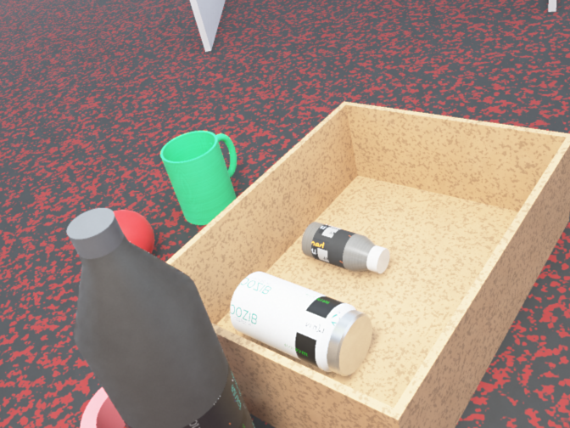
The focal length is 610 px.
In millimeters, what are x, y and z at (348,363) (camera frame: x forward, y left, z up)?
(598, -62, -146)

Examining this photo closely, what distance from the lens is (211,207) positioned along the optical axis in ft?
2.851

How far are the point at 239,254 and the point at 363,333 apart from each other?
187mm

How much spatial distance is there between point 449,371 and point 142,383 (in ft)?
0.836

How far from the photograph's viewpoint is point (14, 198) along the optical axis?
1.070m

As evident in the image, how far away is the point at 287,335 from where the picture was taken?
61.0 centimetres

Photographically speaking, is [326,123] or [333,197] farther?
[333,197]

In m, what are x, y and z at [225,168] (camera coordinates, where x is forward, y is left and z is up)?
(0.871, 0.085, 0.065)

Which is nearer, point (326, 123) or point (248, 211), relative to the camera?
point (248, 211)

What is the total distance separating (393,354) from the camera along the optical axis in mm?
628

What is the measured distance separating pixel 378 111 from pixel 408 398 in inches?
17.46

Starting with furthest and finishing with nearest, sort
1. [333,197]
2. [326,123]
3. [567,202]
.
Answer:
[333,197] → [326,123] → [567,202]

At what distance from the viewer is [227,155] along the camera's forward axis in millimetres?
1029

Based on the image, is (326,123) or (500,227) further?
(326,123)

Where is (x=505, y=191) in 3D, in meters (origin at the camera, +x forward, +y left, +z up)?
(0.754, -0.272, 0.028)

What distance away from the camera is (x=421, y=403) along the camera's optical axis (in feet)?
1.539

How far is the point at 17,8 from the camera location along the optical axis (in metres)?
2.179

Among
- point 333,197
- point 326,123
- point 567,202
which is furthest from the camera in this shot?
point 333,197

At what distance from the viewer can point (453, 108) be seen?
994 millimetres

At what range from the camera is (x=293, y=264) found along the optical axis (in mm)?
771

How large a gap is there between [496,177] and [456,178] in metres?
0.054

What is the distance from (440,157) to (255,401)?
1.291 ft

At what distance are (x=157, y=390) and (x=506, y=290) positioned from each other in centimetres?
35.1
